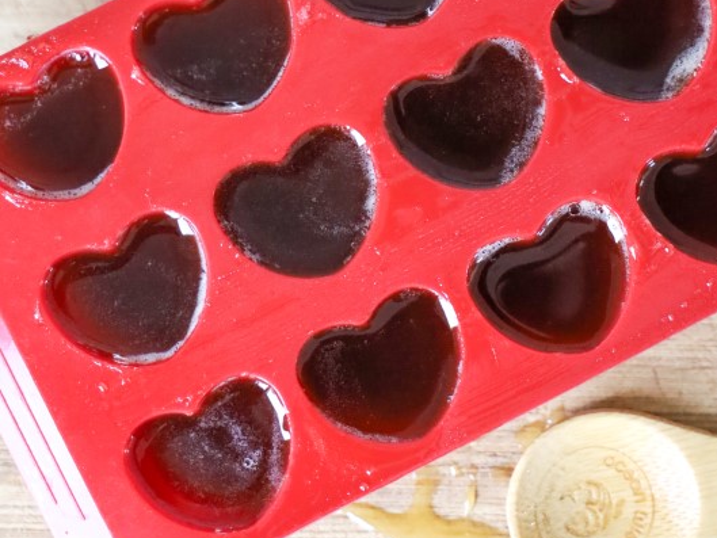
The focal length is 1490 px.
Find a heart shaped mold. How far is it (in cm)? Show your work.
Pixel: (385, 369)
Endpoints: (313, 403), (457, 334)
Apparent size = sqrt((457 - 313)^2 + (403 - 334)^2) = 160 px
Physical size: about 3.1 cm
Depth = focal length * physical size / apparent size = 1490 * 3.1 / 160 = 28.9 cm
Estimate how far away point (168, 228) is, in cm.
28.8
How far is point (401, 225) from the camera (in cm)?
28.3
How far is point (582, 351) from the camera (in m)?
0.28
